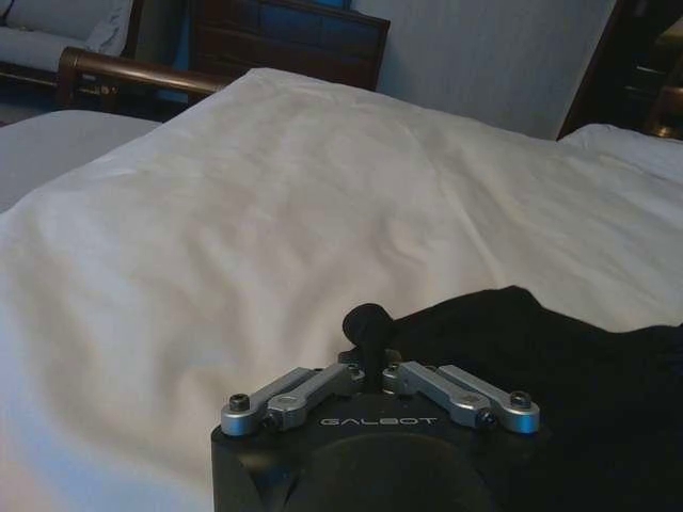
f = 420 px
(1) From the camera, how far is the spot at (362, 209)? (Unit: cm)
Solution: ~42.0 cm
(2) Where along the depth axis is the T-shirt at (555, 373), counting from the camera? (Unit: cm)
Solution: ~24.0 cm
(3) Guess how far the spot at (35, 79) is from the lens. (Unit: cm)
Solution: ~225.7 cm
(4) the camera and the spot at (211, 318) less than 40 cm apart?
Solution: Yes
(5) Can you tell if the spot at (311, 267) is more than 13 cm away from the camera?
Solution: Yes
